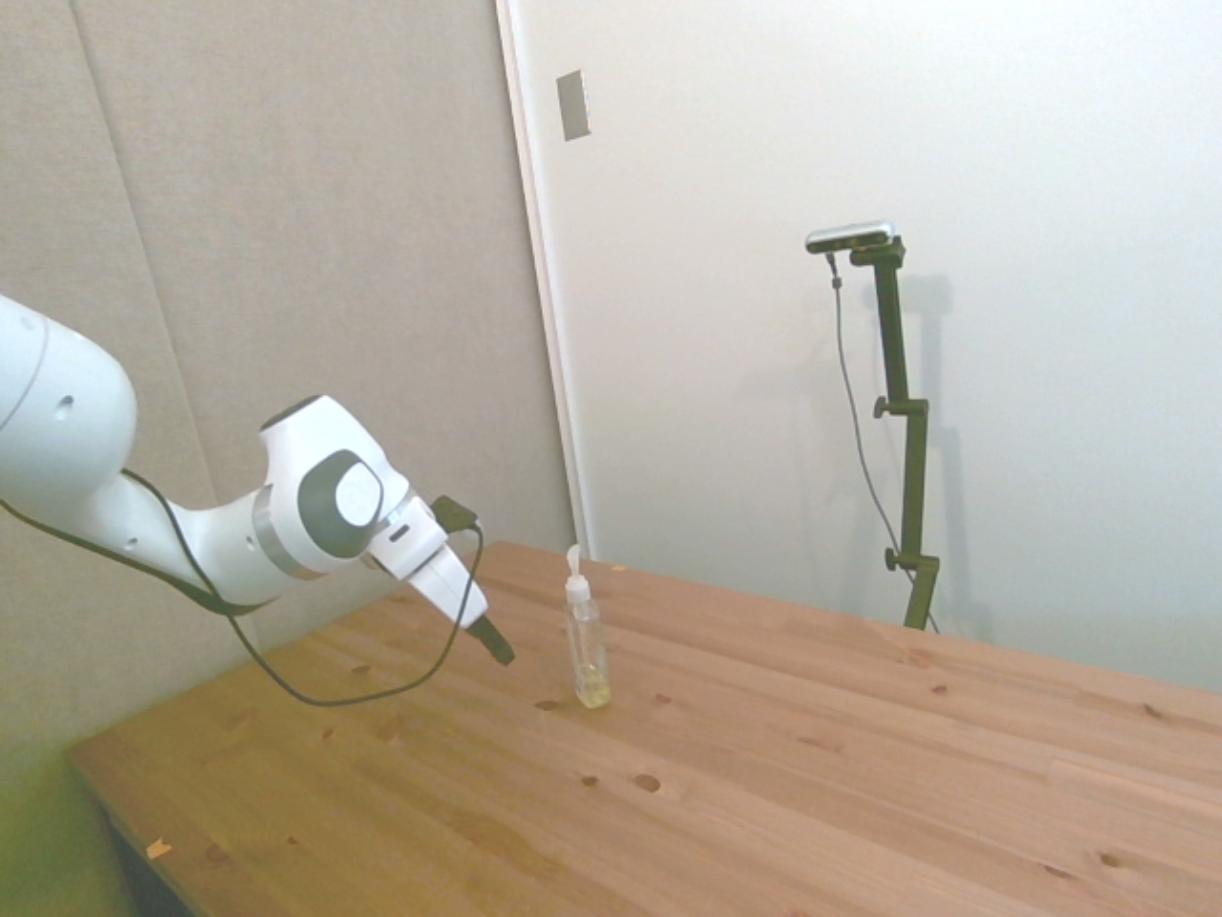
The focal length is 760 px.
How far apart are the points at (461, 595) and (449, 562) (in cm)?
3.4
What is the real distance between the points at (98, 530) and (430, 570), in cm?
26.7
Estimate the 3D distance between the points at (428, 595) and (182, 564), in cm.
20.9
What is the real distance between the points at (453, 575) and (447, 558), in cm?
1.7
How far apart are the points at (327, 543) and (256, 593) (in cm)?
9.5
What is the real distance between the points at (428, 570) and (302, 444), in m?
0.163
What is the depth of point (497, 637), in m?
0.813
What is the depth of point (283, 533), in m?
0.628
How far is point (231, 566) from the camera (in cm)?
64.9
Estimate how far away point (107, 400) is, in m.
0.484
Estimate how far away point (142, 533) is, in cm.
60.6
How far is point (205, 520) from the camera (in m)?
0.667
